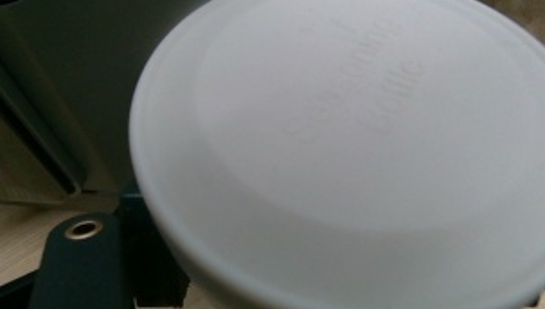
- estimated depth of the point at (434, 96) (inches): 2.9
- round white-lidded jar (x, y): (367, 158)
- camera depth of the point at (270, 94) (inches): 3.0
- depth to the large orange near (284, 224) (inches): not in the image
